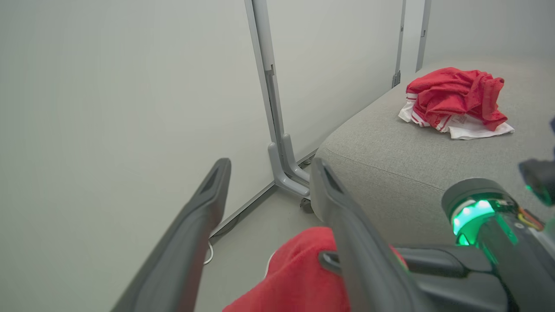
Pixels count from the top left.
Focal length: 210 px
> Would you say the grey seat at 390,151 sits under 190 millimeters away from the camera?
No.
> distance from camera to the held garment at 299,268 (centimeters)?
11.7
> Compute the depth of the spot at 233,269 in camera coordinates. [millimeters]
641
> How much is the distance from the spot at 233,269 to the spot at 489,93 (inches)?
29.4
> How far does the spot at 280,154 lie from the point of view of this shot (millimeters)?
848
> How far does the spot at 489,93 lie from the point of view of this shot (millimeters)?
363
